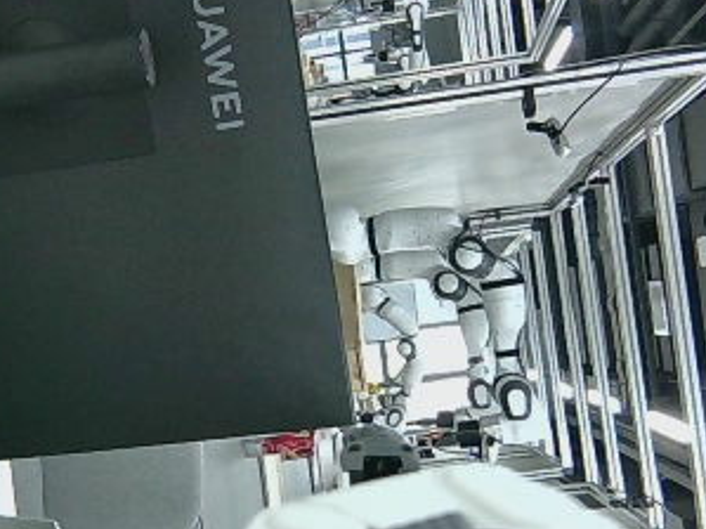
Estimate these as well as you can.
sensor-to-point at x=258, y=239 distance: 71.5 centimetres
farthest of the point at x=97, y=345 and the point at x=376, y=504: The point at x=97, y=345
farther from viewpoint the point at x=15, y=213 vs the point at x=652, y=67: The point at x=652, y=67
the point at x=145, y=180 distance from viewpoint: 71.2 centimetres
